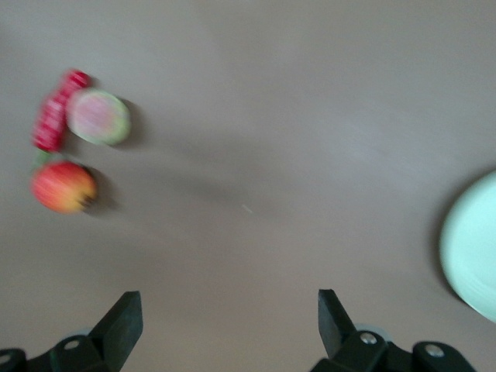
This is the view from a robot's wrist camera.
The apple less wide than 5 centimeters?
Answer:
Nope
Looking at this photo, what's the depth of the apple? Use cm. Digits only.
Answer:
43.1
